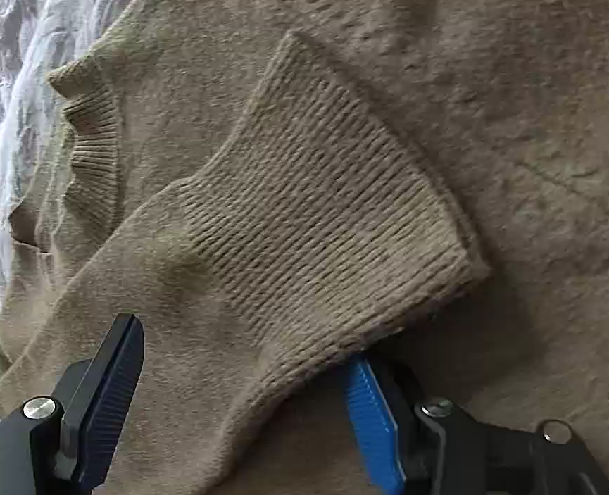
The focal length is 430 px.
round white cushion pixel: can't see any round white cushion
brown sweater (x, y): <494, 30>
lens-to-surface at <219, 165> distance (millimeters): 121
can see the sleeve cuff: yes
